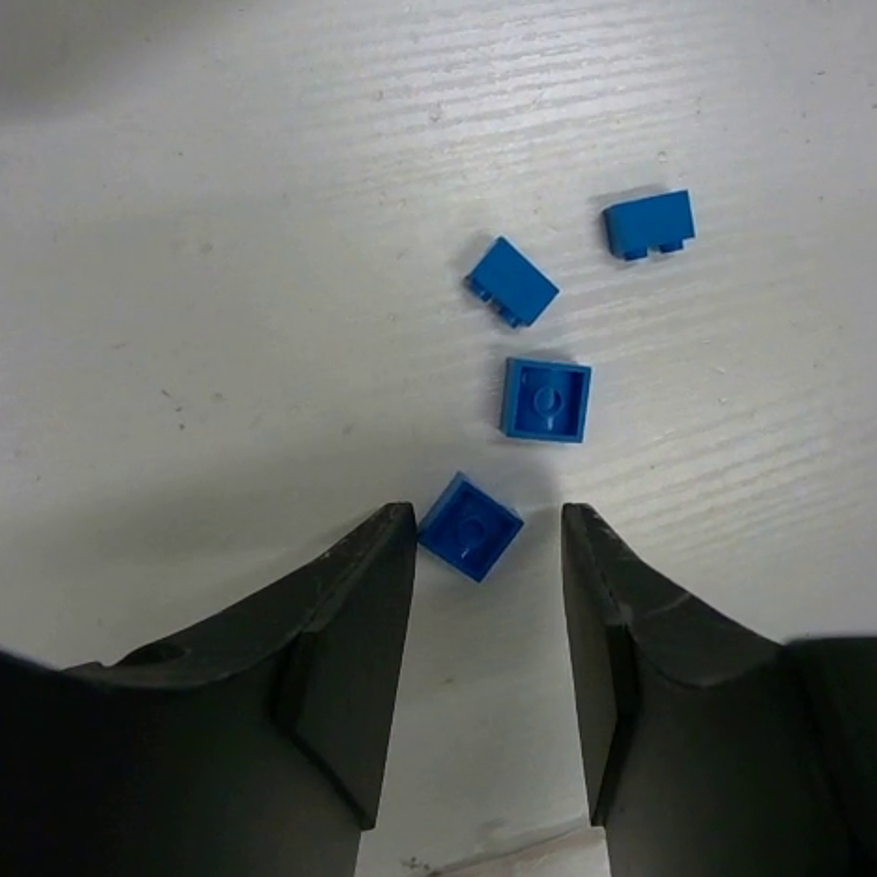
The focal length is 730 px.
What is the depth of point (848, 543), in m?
0.17
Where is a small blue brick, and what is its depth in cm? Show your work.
Pixel: (545, 408)
Edges: (503, 396), (587, 405)
Apparent size = √((587 − 503)² + (405 − 396)²) = 84 px
Physical size ≈ 1.7 cm
Depth = focal length × physical size / apparent size = 730 × 1.7 / 84 = 14.8 cm
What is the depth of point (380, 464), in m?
0.15
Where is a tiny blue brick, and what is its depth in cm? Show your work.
Pixel: (466, 530)
Edges: (434, 504), (502, 554)
Apparent size = √((502 − 434)² + (554 − 504)²) = 84 px
Physical size ≈ 1.8 cm
Depth = focal length × physical size / apparent size = 730 × 1.8 / 84 = 15.6 cm
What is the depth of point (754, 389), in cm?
16.4
